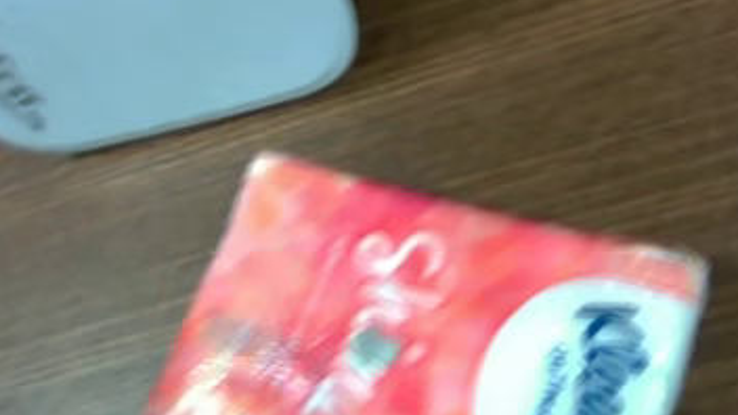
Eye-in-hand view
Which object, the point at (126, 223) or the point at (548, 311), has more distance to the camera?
The point at (126, 223), it's more distant.

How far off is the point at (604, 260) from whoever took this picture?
9.4 cm or so.

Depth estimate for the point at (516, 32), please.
It's 15.0 cm away.

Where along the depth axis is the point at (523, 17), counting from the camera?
Approximately 15.1 cm.

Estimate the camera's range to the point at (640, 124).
About 13.3 cm.

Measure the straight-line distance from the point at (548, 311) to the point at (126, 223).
Straight line: 10.5 cm.

